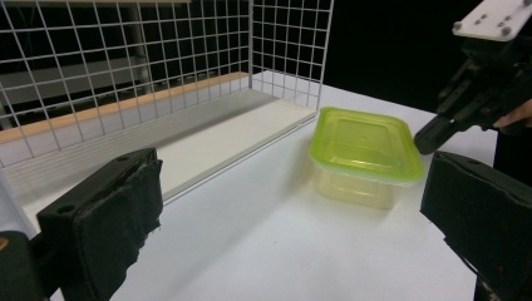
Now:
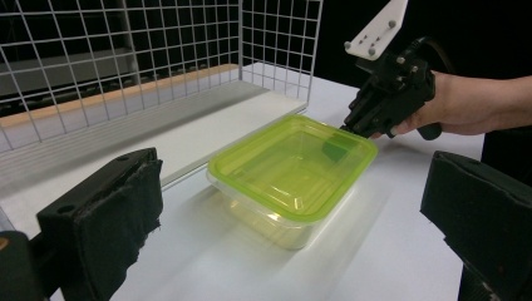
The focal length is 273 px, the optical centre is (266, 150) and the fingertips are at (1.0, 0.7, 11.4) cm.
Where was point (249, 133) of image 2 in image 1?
[259, 141]
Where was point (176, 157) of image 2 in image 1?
[189, 164]
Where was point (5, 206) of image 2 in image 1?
[28, 211]
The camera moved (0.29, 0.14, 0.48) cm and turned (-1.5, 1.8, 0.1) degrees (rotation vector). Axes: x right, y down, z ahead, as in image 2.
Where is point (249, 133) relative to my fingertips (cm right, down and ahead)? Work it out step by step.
Match in image 1: (259, 141)
Lens distortion: small
Corrected for the turn = (259, 141) rotated by (1.5, -1.8, -0.1) degrees = (250, 134)
Disparity in x = 250 - 249 = 1 px, too small to triangulate
Depth ≈ 35.7 cm
Right of the camera = (x - centre x) × depth / focal length = (249 - 266) × 35.7 / 273 = -2.2 cm
Down from the camera = (y - centre y) × depth / focal length = (133 - 150) × 35.7 / 273 = -2.2 cm
From the fingertips = (right, down, depth) - fingertips = (-2.2, -2.2, 35.7) - (1.0, 0.7, 11.4) = (-3.2, -2.9, 24.3) cm
Between the fingers? no
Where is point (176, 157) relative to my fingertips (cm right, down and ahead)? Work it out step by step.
Match in image 1: (189, 164)
Lens distortion: small
Corrected for the turn = (189, 164) rotated by (1.5, -1.8, -0.1) degrees = (180, 157)
Disparity in x = 180 - 176 = 4 px, too small to triangulate
Depth ≈ 30.1 cm
Right of the camera = (x - centre x) × depth / focal length = (176 - 266) × 30.1 / 273 = -9.9 cm
Down from the camera = (y - centre y) × depth / focal length = (157 - 150) × 30.1 / 273 = 0.8 cm
From the fingertips = (right, down, depth) - fingertips = (-9.9, 0.8, 30.1) - (1.0, 0.7, 11.4) = (-10.9, 0.1, 18.7) cm
Between the fingers? no
